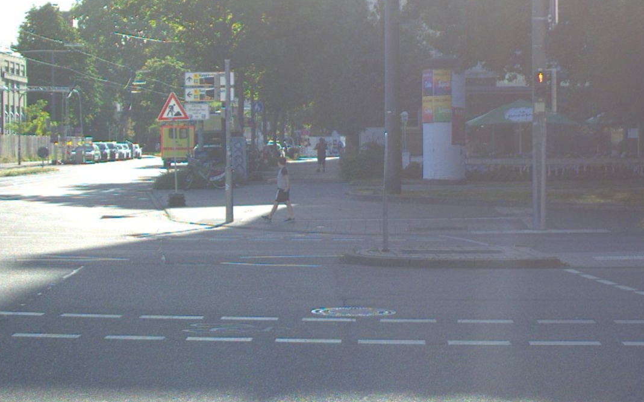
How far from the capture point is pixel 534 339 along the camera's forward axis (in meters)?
16.8

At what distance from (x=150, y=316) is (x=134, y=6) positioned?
201ft

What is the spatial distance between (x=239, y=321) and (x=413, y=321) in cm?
154

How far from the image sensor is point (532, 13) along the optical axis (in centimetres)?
4529

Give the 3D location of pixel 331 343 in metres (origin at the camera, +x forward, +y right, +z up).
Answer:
(16.35, 0.07, -1.12)

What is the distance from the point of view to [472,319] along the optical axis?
60.8ft

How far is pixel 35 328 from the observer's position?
56.2ft

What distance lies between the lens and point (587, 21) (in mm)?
50166

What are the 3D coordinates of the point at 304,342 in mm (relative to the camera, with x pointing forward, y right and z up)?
(16398, -141, -1119)

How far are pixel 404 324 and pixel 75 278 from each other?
5.80 metres

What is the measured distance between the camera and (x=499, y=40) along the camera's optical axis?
4560 cm

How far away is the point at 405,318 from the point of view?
1866cm

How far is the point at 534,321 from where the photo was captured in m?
18.3

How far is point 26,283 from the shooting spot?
2170 cm

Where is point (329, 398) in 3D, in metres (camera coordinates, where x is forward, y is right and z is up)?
(12.91, 0.05, -1.23)
